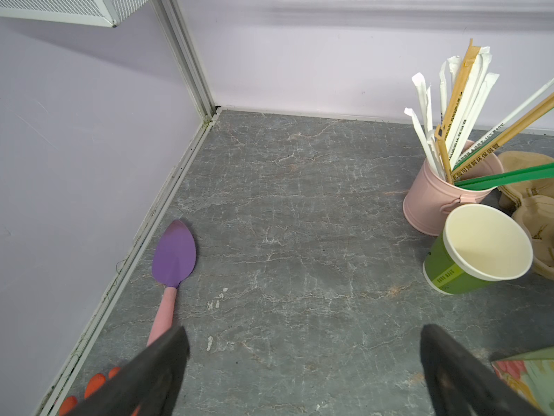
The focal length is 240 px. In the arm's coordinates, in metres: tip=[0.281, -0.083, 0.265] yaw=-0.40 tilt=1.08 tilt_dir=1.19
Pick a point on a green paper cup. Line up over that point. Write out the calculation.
Green paper cup: pixel (479, 252)
Where the gripper would land: (303, 372)
Error right in the image: about 0.244 m
Error up in the image: about 0.123 m
Image right, in the arm's axes = (cos(yaw), sin(yaw)) = (cos(-0.40), sin(-0.40)) = (0.921, -0.389)
Image up, in the arm's axes = (-sin(yaw), cos(yaw)) = (0.389, 0.921)
Move = error right * image right + error up * image up = 0.244 * (0.921, -0.389) + 0.123 * (0.389, 0.921) = (0.273, 0.018) m
Goal = tip + move = (0.281, -0.083) + (0.273, 0.018) = (0.554, -0.065) m
Distance to move = sqrt(0.273^2 + 0.018^2) = 0.274 m
Lined up to begin with (within 0.02 m)? 0.274 >= 0.02, so no
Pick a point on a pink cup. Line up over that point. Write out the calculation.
Pink cup: pixel (432, 198)
Where the gripper would land: (303, 372)
Error right in the image: about 0.191 m
Error up in the image: about 0.189 m
Image right, in the arm's axes = (cos(yaw), sin(yaw)) = (cos(-0.40), sin(-0.40)) = (0.921, -0.389)
Image up, in the arm's axes = (-sin(yaw), cos(yaw)) = (0.389, 0.921)
Move = error right * image right + error up * image up = 0.191 * (0.921, -0.389) + 0.189 * (0.389, 0.921) = (0.249, 0.100) m
Goal = tip + move = (0.281, -0.083) + (0.249, 0.100) = (0.530, 0.017) m
Distance to move = sqrt(0.249^2 + 0.100^2) = 0.268 m
Lined up to begin with (within 0.02 m)? 0.268 >= 0.02, so no
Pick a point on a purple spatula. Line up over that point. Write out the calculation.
Purple spatula: pixel (174, 260)
Where the gripper would land: (303, 372)
Error right in the image: about -0.211 m
Error up in the image: about 0.149 m
Image right, in the arm's axes = (cos(yaw), sin(yaw)) = (cos(-0.40), sin(-0.40)) = (0.921, -0.389)
Image up, in the arm's axes = (-sin(yaw), cos(yaw)) = (0.389, 0.921)
Move = error right * image right + error up * image up = -0.211 * (0.921, -0.389) + 0.149 * (0.389, 0.921) = (-0.136, 0.219) m
Goal = tip + move = (0.281, -0.083) + (-0.136, 0.219) = (0.145, 0.136) m
Distance to move = sqrt((-0.136)^2 + 0.219^2) = 0.258 m
Lined up to begin with (within 0.02 m)? 0.258 >= 0.02, so no
